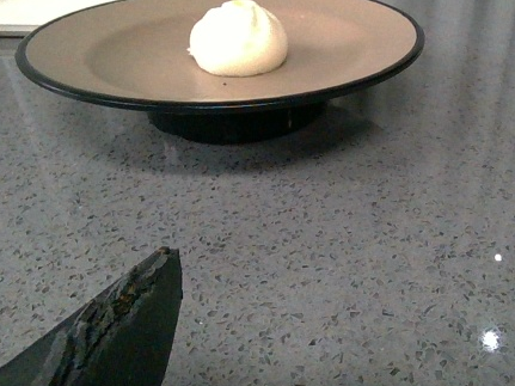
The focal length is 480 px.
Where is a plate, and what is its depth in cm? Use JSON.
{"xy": [116, 54], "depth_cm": 29.5}
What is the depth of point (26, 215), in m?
0.203
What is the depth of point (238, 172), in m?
0.234
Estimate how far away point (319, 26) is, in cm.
33.9
